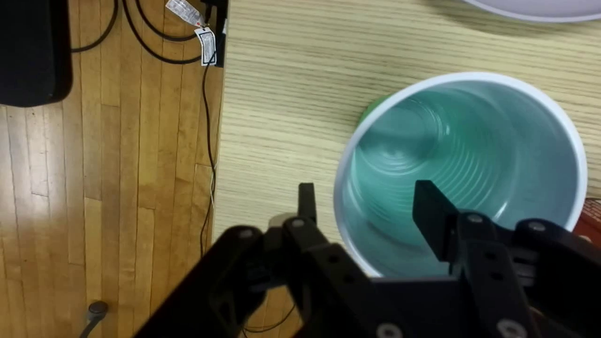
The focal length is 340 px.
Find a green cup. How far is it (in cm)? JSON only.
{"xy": [478, 154], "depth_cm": 18.7}
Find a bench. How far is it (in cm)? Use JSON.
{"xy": [281, 84], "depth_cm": 23.8}
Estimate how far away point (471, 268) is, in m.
0.088
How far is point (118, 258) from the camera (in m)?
1.162
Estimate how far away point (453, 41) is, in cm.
22.3
